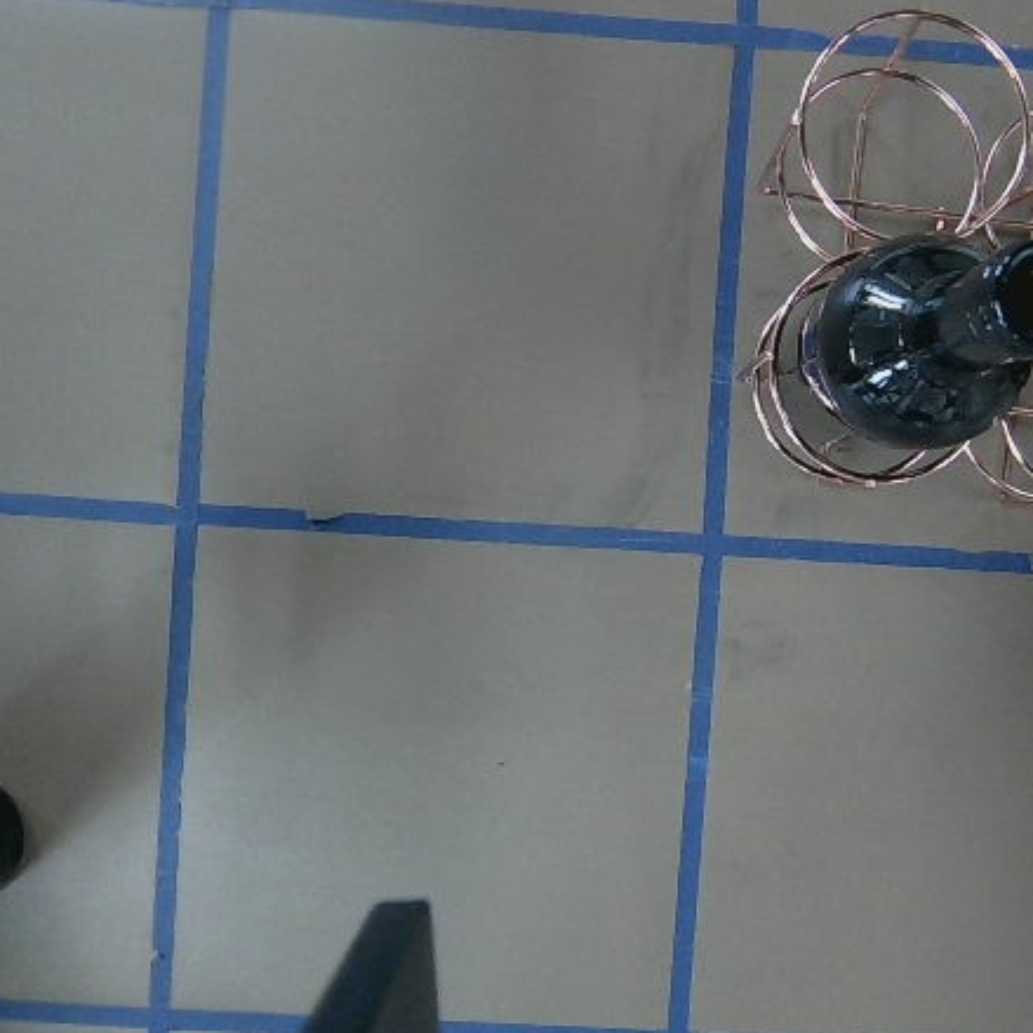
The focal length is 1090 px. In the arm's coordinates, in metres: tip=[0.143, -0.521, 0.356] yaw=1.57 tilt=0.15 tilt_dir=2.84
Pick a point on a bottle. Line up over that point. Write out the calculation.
Bottle: at (925, 337)
Spot straight below the gripper: (674, 661)
Gap right in the image ≈ 0.070 m
Gap up in the image ≈ 0.114 m
Image right, in the arm's axes = (cos(yaw), sin(yaw)) = (cos(1.57), sin(1.57)) = (0.001, 1.000)
Image up, in the arm's axes = (-sin(yaw), cos(yaw)) = (-1.000, 0.001)
Move = gap right × image right + gap up × image up = 0.070 × (0.001, 1.000) + 0.114 × (-1.000, 0.001) = (-0.114, 0.070) m
Goal = tip + move = (0.143, -0.521) + (-0.114, 0.070) = (0.029, -0.451) m
Length of the move = √((-0.114)² + 0.070²) = 0.134 m
Lined up to begin with (within 0.02 m)? 0.134 ≥ 0.02, so no
